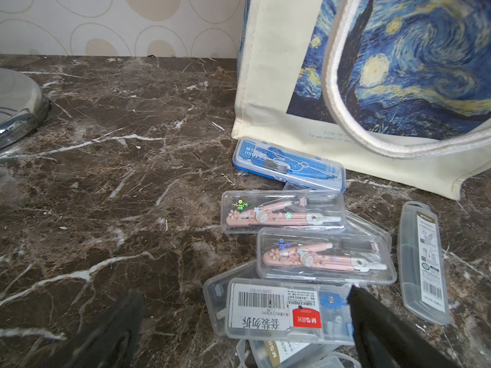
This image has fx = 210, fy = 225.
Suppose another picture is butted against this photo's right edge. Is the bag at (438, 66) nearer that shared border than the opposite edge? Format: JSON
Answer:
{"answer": "yes"}
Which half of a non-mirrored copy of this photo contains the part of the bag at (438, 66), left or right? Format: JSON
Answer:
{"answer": "right"}
